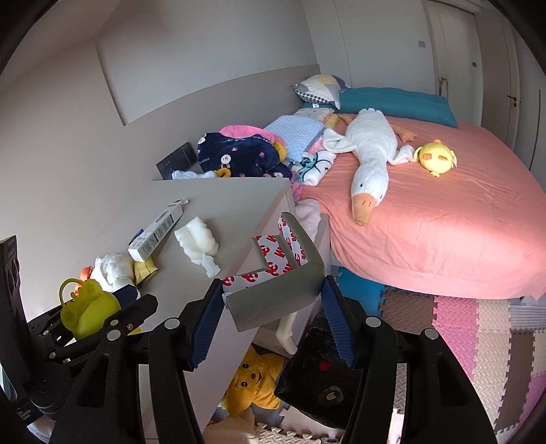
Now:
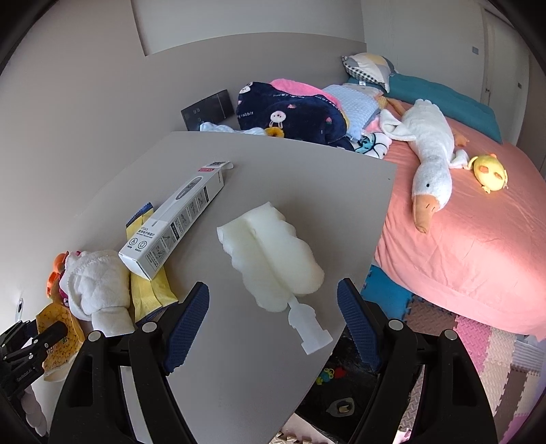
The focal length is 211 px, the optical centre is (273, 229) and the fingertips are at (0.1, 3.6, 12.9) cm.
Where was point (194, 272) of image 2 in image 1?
[168, 259]
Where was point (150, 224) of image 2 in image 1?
[142, 235]
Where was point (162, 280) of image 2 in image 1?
[150, 261]
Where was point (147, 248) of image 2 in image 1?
[142, 244]
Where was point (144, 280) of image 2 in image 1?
[141, 262]
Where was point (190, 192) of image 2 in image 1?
[162, 218]
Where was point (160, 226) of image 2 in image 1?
[148, 234]
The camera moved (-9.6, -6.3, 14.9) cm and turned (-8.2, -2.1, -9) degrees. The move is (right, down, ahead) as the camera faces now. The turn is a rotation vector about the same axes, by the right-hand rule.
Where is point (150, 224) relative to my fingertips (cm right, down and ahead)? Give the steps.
In image 1: (142, 235)
Lens distortion: too large to triangulate
Depth by eye ≈ 15.6 cm
Right of the camera ≈ -10.4 cm
Down from the camera ≈ -0.4 cm
Offset = (right, down, depth) - fingertips = (-10.4, -0.4, 15.6) - (0.1, 3.6, 12.9) = (-10.5, -4.0, 2.7) cm
Between the fingers? no
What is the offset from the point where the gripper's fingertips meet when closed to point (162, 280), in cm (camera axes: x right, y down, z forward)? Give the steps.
In image 1: (150, 261)
Lens distortion: large, but it mostly cancels out here
Without the rotation = (150, 261) rotated by (8.2, 2.1, 9) degrees = (160, 212)
Parallax in y = 212 - 280 = -68 px
Pixels from centre = 212 - 229 = -17 px
Depth = (focal length · move down - pixels from centre · move ahead) / parallax = (211 · (-6.3) - (-17) · 14.9) / (-68) = (-1329.3 - (-253.3)) / (-68) = -1076 / (-68) = 15.8 cm
Right of the camera ≈ -9.4 cm
Down from the camera ≈ 4.3 cm
Offset = (right, down, depth) - fingertips = (-9.4, 4.3, 15.8) - (0.1, 3.6, 12.9) = (-9.5, 0.7, 2.9) cm
Between the fingers? no
